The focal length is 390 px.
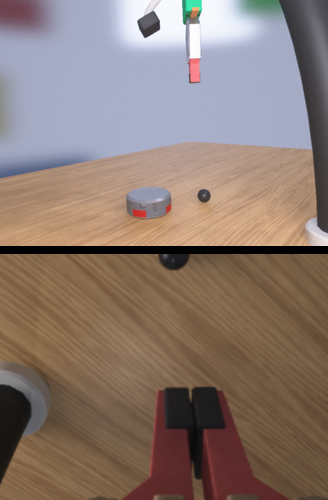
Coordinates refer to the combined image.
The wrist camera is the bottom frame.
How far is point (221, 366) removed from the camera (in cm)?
40.5

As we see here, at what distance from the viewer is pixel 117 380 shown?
41.6 centimetres

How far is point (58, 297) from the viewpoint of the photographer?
0.364 meters

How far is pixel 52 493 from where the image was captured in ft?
1.680

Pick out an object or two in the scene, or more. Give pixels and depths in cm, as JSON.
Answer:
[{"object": "ball", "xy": [173, 254], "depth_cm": 31.5}]

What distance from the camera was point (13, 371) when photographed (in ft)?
1.288

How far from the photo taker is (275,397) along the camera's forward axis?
0.426 m

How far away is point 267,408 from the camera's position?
43.4 centimetres
